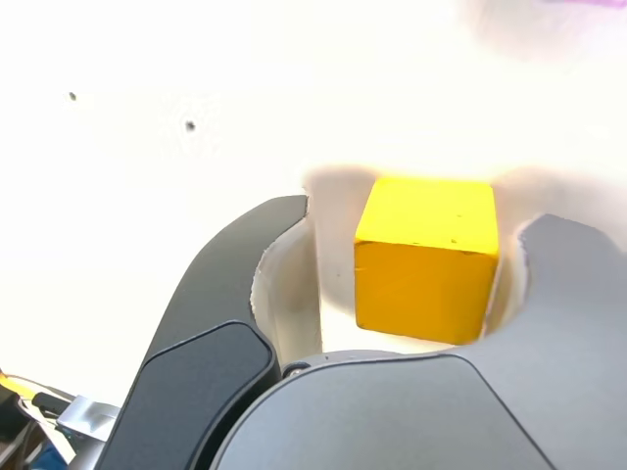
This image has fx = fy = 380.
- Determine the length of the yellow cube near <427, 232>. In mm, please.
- 54 mm.
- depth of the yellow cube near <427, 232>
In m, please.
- 0.111 m.
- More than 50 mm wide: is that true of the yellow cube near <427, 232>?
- No.
